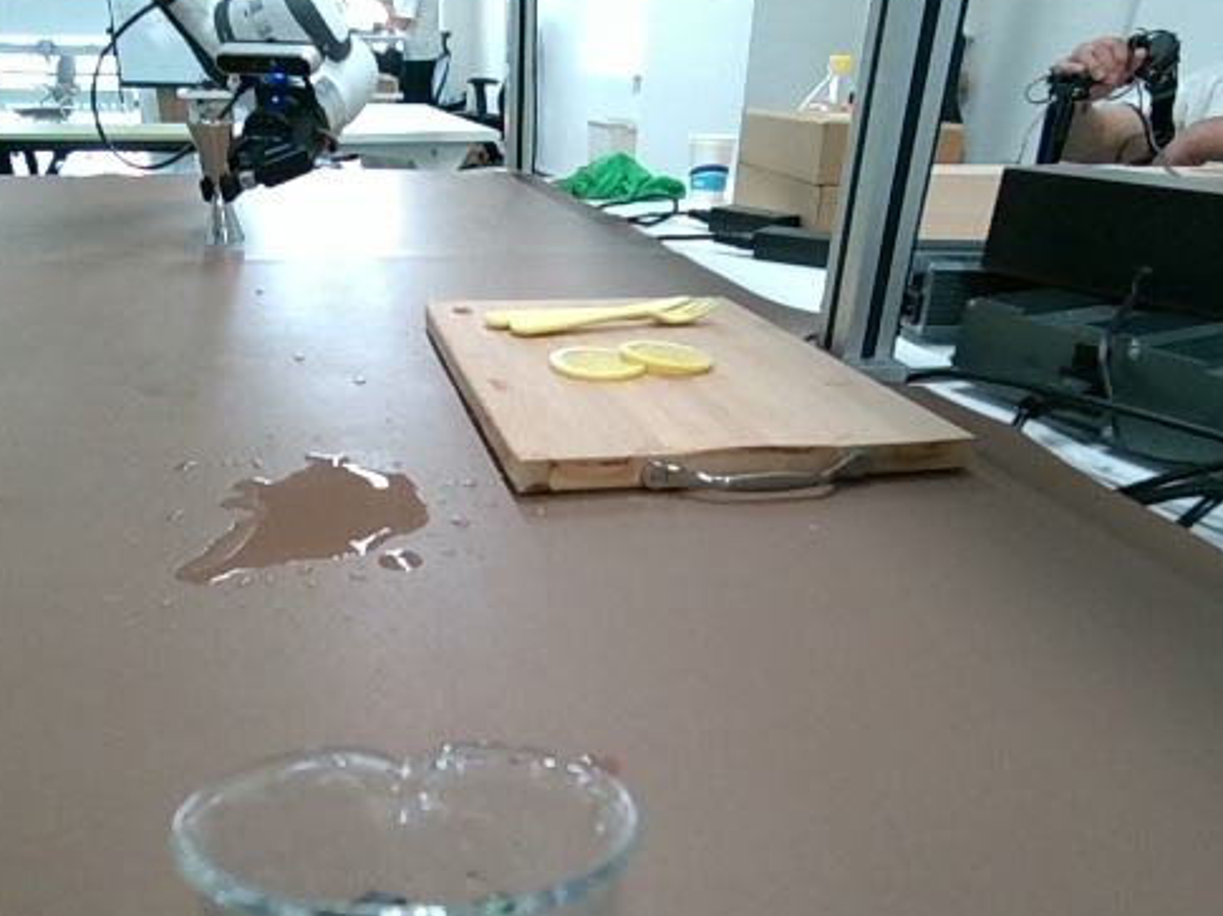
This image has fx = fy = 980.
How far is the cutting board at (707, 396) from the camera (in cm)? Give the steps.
Actual span ≈ 24.7 cm
Edge pixels: (465, 396), (901, 396)
Span in pixels = 901 - 465 = 436 px
Depth = focal length * actual span / span in pixels = 980 * 24.7 / 436 = 55.5 cm
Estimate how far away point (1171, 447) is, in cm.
50.2
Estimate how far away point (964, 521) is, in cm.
44.3
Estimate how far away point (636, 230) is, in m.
1.164
